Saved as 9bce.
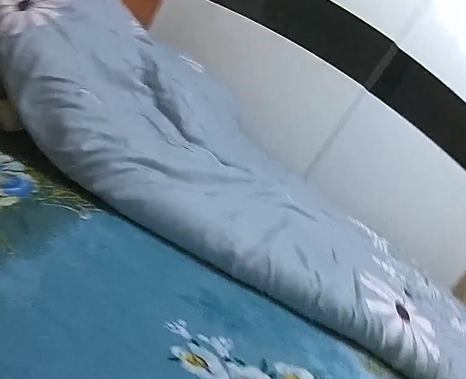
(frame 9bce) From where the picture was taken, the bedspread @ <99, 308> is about 36.2 cm away.
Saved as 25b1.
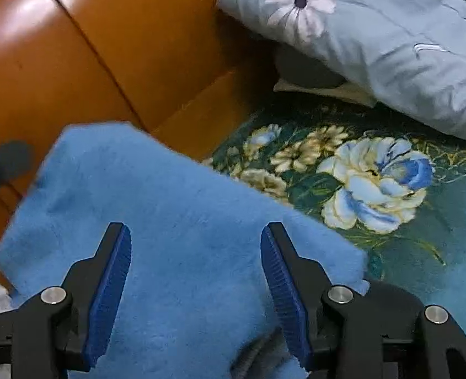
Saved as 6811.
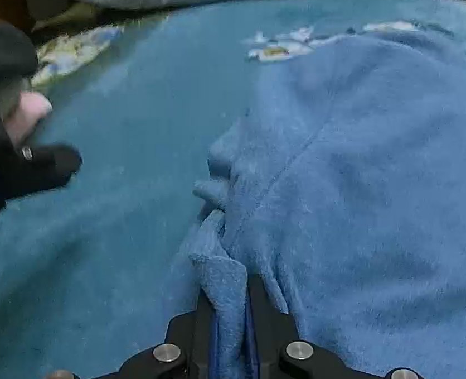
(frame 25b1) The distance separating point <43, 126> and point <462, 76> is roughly 69.8 cm.
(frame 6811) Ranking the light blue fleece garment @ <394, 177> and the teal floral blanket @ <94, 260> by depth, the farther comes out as the teal floral blanket.
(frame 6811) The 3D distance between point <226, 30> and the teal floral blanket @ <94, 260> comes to 35.5 cm.
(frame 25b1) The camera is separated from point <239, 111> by 77.1 cm.
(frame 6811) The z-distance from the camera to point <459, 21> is 33.1 cm.
